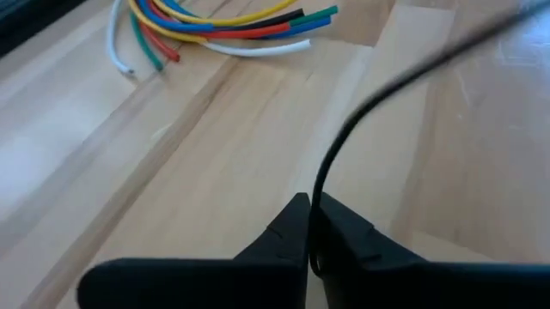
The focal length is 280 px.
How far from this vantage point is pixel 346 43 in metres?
0.188

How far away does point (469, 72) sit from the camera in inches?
6.35

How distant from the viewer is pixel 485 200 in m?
0.118

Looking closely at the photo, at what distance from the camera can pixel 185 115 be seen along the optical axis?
0.167m

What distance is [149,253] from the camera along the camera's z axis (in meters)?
0.121

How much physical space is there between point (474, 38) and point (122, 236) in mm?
229

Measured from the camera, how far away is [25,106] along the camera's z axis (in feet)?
0.620

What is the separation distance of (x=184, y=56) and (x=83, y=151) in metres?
0.092

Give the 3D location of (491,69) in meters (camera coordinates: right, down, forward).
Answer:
(0.124, -0.051, 0.160)

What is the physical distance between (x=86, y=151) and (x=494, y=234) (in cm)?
20.7

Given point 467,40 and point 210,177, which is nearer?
point 210,177

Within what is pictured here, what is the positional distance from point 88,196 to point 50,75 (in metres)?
0.128

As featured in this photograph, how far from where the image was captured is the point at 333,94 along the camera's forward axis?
0.163m

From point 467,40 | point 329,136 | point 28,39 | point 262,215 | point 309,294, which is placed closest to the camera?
point 309,294

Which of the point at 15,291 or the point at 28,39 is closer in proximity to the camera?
the point at 15,291

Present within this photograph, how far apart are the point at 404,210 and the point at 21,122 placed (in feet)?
0.768

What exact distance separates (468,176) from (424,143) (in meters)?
0.024

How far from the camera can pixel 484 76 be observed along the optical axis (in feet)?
0.518

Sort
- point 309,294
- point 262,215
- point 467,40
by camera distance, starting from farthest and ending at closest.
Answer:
point 467,40, point 262,215, point 309,294

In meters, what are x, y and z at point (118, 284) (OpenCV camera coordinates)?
(-0.021, 0.016, 0.035)

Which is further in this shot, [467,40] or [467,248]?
[467,40]

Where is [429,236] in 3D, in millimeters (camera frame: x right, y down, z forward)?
(62, 32, 113)

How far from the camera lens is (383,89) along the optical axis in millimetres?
158
